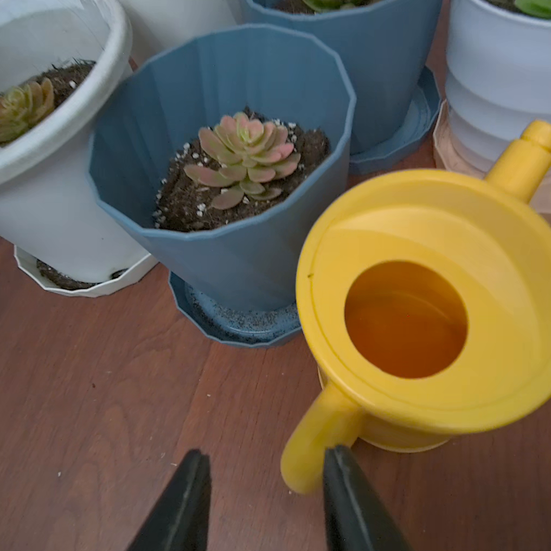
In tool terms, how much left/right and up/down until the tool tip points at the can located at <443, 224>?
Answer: 0.066 meters to the right and 0.037 meters up.
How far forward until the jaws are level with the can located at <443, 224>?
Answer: 0.071 meters from the fingertips.
